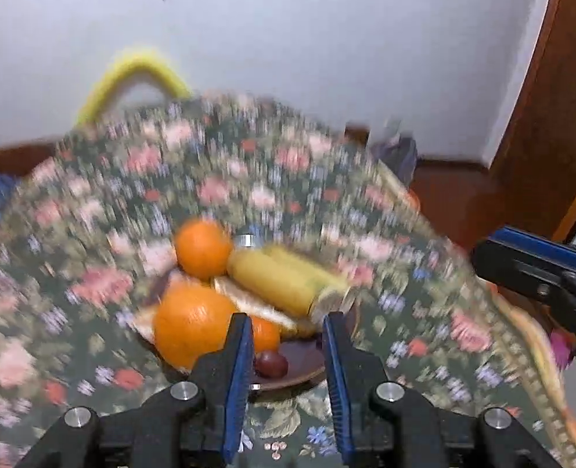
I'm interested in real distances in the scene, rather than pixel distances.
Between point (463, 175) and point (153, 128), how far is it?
Around 2.10 meters.
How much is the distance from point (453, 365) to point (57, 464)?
Around 0.35 meters.
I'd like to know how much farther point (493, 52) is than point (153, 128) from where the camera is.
Around 1.07 meters.
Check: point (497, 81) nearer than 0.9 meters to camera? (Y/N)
N.
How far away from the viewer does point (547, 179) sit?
Around 1.66 meters.
